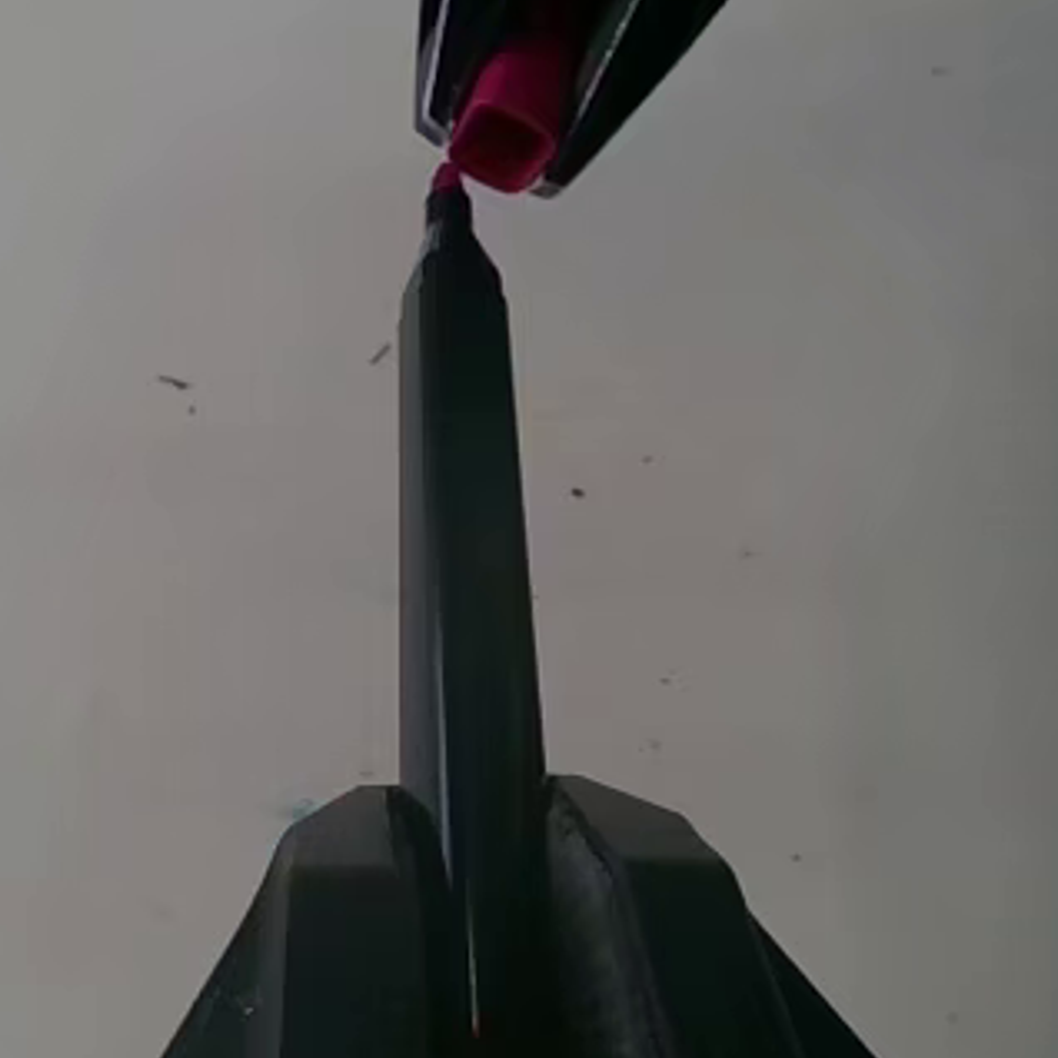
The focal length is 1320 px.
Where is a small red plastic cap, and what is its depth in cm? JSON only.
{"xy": [504, 138], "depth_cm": 11.2}
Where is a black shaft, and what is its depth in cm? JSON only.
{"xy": [467, 683], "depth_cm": 9.5}
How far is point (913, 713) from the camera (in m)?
0.168
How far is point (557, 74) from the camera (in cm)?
11.0
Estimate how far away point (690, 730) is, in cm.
16.9
